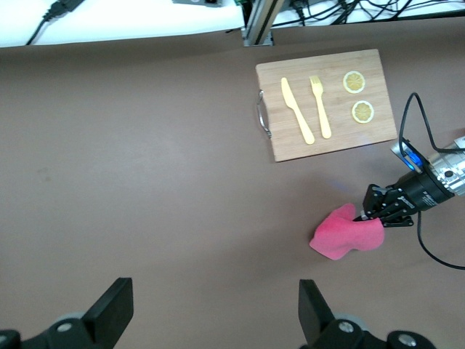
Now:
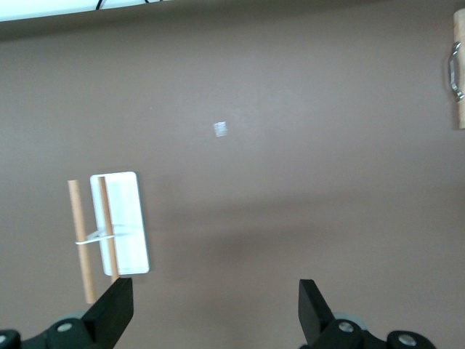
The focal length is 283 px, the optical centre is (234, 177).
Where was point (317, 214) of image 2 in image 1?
[153, 253]
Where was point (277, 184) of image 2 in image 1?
[109, 226]
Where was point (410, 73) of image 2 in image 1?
[227, 115]
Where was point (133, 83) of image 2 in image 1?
out of view
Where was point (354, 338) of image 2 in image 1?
on the gripper
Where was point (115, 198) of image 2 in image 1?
out of view
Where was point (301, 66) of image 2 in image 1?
[126, 111]
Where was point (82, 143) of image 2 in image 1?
out of view
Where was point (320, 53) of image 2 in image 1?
[143, 99]
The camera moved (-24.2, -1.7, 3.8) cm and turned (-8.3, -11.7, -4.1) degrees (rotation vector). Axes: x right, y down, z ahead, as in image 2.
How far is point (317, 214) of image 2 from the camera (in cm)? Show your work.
Match in image 1: (153, 253)
Lens distortion: small
Without the rotation = (153, 253) rotated by (8.3, 11.7, 4.1) degrees = (211, 205)
Disparity in x = 211 - 317 = -106 px
Pixels from centre = 211 - 234 = -23 px
Depth = (focal length · move right - pixels from centre · move ahead) / disparity = (283 · (-24.2) - (-23) · 3.8) / (-106) = (-6848.6 - (-87.4)) / (-106) = -6761.2 / (-106) = 63.8 cm
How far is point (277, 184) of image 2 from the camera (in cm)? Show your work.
Match in image 1: (109, 226)
Lens distortion: small
Without the rotation = (109, 226) rotated by (8.3, 11.7, 4.1) degrees = (173, 176)
Disparity in x = 173 - 277 = -104 px
Pixels from centre = 173 - 234 = -61 px
Depth = (focal length · move right - pixels from centre · move ahead) / disparity = (283 · (-24.2) - (-61) · 3.8) / (-104) = (-6848.6 - (-231.8)) / (-104) = -6616.8 / (-104) = 63.6 cm
